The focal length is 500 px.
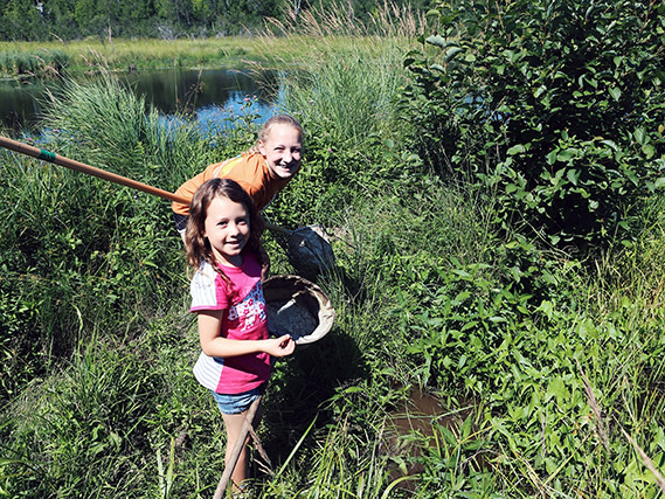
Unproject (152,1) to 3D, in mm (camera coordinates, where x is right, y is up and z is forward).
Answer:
(-18231, 25109, 50597)

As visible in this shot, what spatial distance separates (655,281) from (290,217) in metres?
2.37

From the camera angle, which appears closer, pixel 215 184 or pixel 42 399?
pixel 215 184

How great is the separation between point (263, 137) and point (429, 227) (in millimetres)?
1315

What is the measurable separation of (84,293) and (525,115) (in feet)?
9.09

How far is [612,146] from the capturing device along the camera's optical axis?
7.97 ft

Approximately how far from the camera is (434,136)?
3.43 m

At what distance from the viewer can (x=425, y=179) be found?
326cm

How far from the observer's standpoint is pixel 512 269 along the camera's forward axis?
2545mm

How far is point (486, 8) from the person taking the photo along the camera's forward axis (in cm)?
282

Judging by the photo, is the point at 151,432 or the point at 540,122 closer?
the point at 151,432

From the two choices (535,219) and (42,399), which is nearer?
(42,399)

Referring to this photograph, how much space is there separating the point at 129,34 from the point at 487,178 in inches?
1666

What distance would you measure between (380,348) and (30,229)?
2324mm

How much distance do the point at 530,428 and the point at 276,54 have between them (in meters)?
6.72

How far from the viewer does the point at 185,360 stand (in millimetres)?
2685

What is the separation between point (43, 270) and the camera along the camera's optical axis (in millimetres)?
3110

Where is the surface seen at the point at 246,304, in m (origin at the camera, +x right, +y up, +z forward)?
(-0.32, -0.20, 1.82)

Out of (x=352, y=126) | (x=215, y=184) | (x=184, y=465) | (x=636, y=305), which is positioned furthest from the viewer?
(x=352, y=126)

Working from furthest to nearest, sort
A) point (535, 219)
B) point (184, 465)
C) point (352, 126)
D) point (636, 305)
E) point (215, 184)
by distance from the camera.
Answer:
point (352, 126)
point (535, 219)
point (636, 305)
point (184, 465)
point (215, 184)

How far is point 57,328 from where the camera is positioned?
287 centimetres

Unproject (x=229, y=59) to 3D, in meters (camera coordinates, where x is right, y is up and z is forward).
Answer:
(-5.45, 10.09, 26.44)

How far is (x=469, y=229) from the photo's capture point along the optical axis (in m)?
2.95
